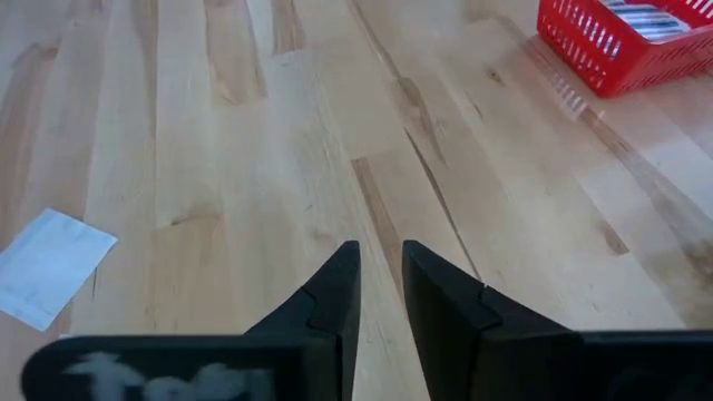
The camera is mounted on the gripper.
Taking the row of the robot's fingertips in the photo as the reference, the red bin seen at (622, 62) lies above it.
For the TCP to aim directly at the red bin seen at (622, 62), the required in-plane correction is 6.3 inches right and 2.2 inches up.
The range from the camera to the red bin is 9.1 inches.
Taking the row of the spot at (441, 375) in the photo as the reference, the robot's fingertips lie above it.
